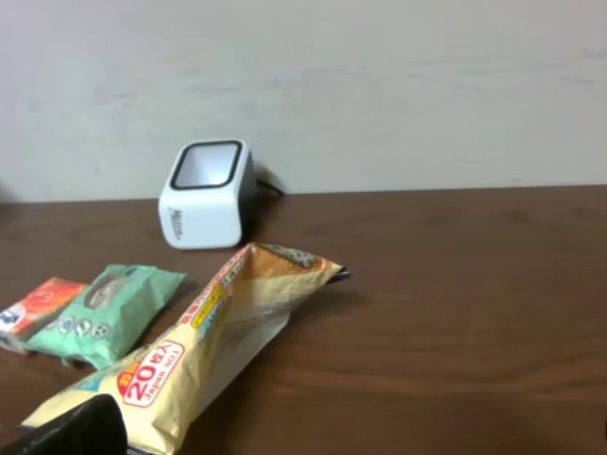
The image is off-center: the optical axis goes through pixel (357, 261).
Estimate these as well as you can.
Operator: Starting at the gripper's fingertips, how far do you go along each camera axis (x forward, y left, z up) to get to the teal packet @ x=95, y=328? Answer in centimeters as x, y, z.
Robot: (26.4, 19.8, -1.6)
